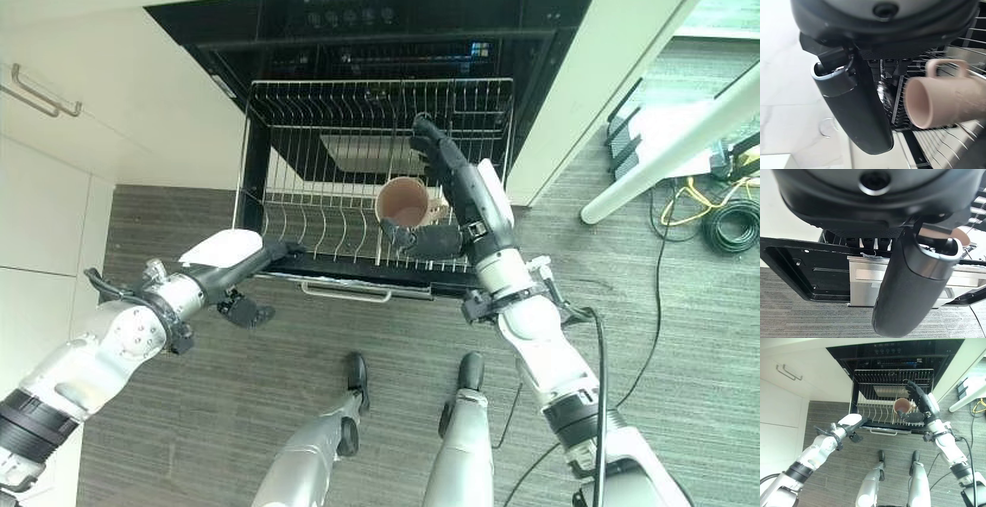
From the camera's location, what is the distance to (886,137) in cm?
8.2

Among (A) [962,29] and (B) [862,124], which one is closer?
(A) [962,29]

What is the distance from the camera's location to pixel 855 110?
6.3 cm

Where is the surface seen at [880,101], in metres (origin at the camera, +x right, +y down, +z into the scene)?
(0.006, 0.010, 0.076)

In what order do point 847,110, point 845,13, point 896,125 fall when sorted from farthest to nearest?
point 896,125, point 847,110, point 845,13

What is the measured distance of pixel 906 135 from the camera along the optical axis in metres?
0.468

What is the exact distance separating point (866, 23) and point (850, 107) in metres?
0.043

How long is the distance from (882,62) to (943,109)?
104 mm

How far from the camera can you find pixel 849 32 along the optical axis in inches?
1.79

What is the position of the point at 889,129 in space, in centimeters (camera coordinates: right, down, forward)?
(1.4, 3.3, 8.5)

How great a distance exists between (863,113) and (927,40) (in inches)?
2.03

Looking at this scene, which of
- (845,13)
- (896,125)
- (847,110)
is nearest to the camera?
(845,13)

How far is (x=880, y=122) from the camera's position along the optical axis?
0.074 m

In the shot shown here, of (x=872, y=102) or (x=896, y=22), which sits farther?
(x=872, y=102)

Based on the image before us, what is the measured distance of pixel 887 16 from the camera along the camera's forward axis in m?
0.042

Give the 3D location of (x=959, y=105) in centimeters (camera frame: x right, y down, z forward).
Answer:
(10.4, 2.1, 12.6)

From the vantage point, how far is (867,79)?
63mm

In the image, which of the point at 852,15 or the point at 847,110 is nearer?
the point at 852,15

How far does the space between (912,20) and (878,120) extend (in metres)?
0.059

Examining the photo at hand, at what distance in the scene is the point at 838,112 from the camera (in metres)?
0.064

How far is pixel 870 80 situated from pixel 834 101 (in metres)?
0.024

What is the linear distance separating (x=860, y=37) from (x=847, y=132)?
61mm

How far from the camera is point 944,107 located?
0.127 metres
